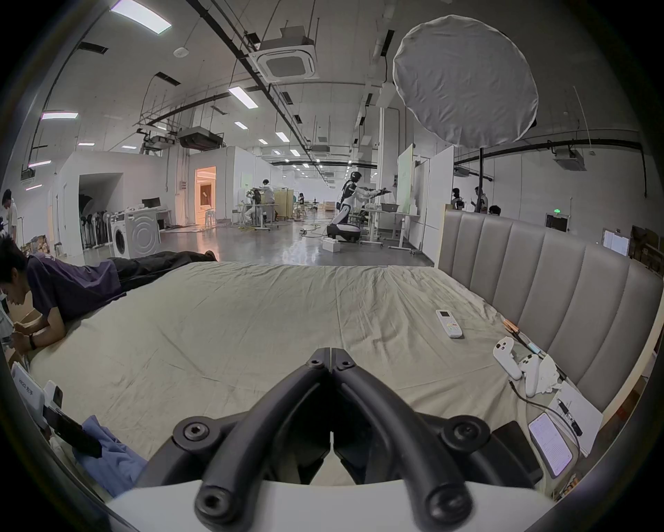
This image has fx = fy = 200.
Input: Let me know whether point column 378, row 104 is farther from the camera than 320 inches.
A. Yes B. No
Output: B
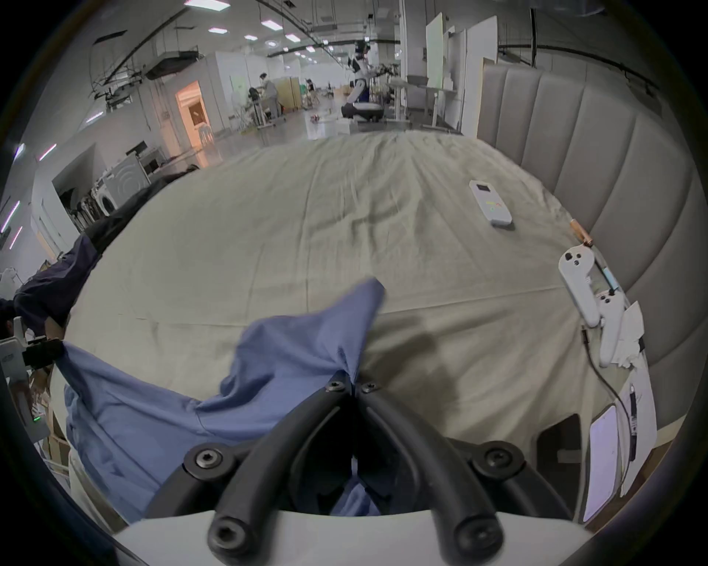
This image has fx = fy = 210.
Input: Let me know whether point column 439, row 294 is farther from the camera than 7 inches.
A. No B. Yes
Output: B
